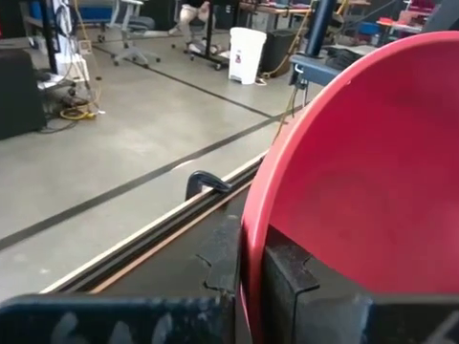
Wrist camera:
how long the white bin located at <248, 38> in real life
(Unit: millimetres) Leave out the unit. 653
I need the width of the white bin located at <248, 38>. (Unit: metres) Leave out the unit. 0.398
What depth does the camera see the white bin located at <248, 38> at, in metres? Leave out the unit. 3.995
